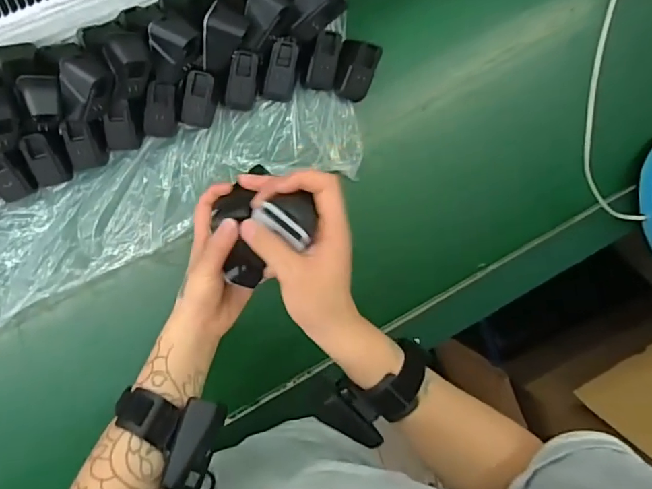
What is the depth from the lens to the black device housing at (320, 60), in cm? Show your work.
Edges: (329, 30), (317, 90)
Real size parallel to the image plane ≈ 7.3 cm
Size in pixels = √((329 - 317)² + (90 - 30)²) = 61 px
Focal length ≈ 480 px
Distance from the camera = focal length · real size / size in pixels = 480 · 7.3 / 61 = 57.4 cm
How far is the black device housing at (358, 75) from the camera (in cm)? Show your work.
Edges: (364, 41), (345, 100)
Real size parallel to the image plane ≈ 7.4 cm
Size in pixels = √((364 - 345)² + (100 - 41)²) = 62 px
Distance from the camera = focal length · real size / size in pixels = 480 · 7.4 / 62 = 57.3 cm
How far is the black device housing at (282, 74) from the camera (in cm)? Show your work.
Edges: (289, 38), (275, 101)
Real size parallel to the image plane ≈ 7.7 cm
Size in pixels = √((289 - 275)² + (101 - 38)²) = 65 px
Distance from the camera = focal length · real size / size in pixels = 480 · 7.7 / 65 = 56.9 cm
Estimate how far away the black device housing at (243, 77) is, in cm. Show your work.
Edges: (247, 51), (238, 110)
Real size parallel to the image plane ≈ 7.1 cm
Size in pixels = √((247 - 238)² + (110 - 51)²) = 60 px
Distance from the camera = focal length · real size / size in pixels = 480 · 7.1 / 60 = 56.8 cm
